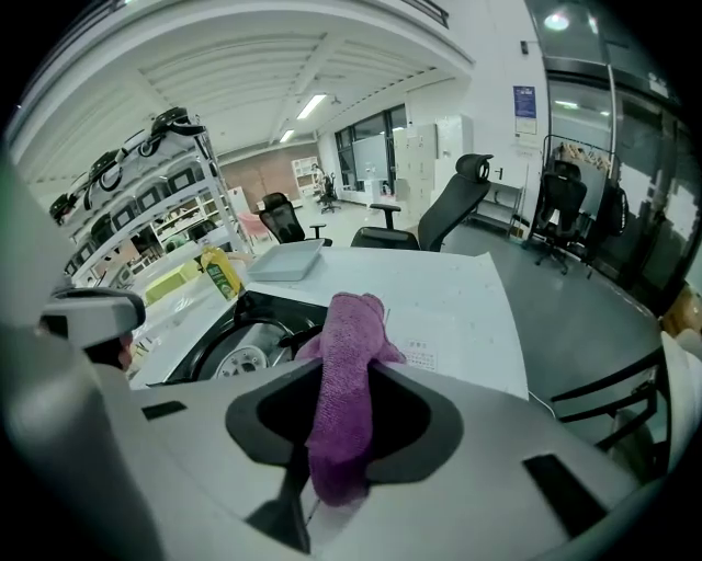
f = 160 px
- Which is closer to where the photo was taken from, the surface at (405, 338) or the surface at (303, 237)?
= surface at (405, 338)
- which of the surface at (378, 212) and the surface at (245, 348) does the camera see from farther away
= surface at (378, 212)
- Need the farther of the surface at (223, 217) and the surface at (368, 194) from the camera.
= surface at (368, 194)
- Camera distance of the surface at (418, 180)? Answer in feet. Leave out the unit.
= 8
